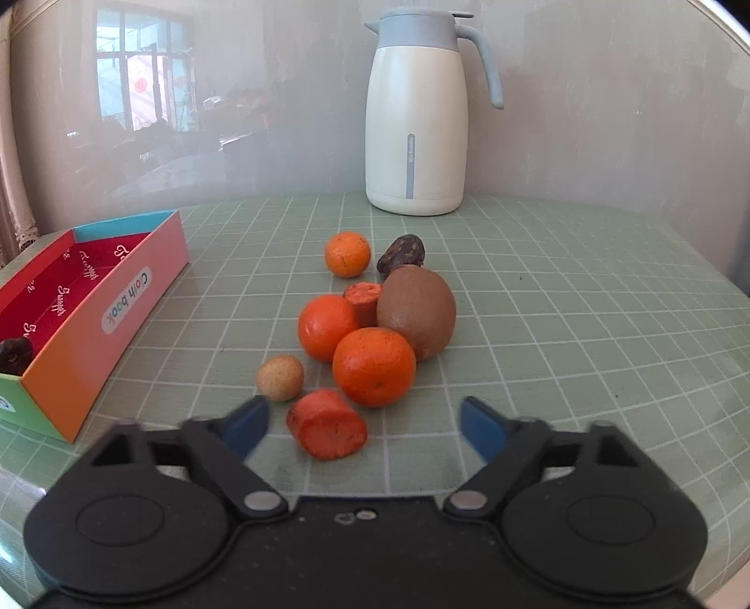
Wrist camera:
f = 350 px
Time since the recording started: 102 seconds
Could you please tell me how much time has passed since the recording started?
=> 102 seconds have passed since the recording started.
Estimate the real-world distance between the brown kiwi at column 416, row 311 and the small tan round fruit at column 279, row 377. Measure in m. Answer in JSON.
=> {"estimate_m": 0.083}
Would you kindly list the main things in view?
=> Jug, open box, orange fruits, brown oval fruit, small tan ball, reddish chunks, dark wrinkled items, black gripper
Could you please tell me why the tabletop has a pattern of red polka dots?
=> The tabletop actually has a pattern of pale grid lines on green, not red polka dots.
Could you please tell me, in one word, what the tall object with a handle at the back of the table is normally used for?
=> Pouring
